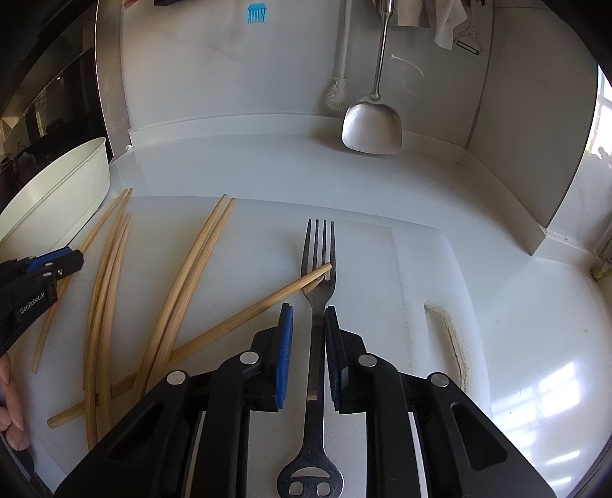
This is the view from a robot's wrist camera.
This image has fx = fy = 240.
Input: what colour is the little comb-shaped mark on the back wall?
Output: Bright blue
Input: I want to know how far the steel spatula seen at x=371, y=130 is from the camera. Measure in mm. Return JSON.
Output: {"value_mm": 308}
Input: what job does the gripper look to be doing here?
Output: It seems to be picking up or sorting utensils on a cutting board, with the jaws lined up around the fork.
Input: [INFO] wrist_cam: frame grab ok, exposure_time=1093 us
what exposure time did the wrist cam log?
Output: The log shows an exposure time of 1093 us.
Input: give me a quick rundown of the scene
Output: A white cutting board sits on a pale kitchen counter with several wooden chopsticks and a metal fork on it. Black gripper jaws straddle the fork handle, and part of another gripper shows at the left near a cream-coloured container. A metal spatula hangs against the back wall.
